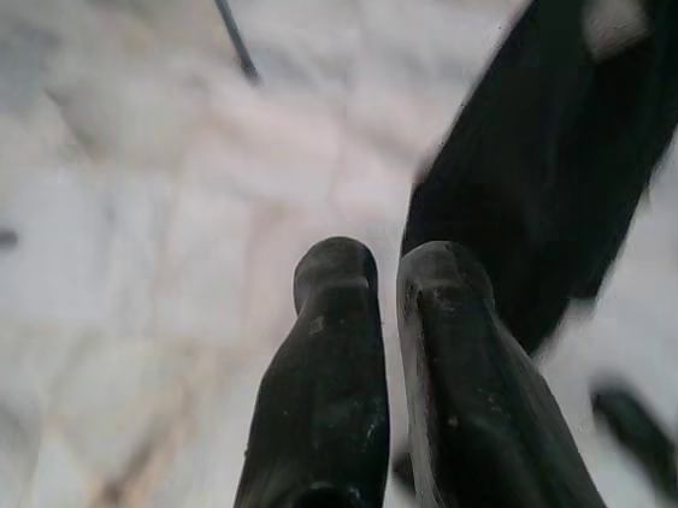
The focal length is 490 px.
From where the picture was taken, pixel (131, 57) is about 91.5 centimetres away.
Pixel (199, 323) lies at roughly 73.9 centimetres from the camera.
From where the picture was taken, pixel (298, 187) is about 81.9 centimetres away.
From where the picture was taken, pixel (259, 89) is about 88.6 centimetres away.
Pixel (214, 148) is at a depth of 84.5 centimetres.
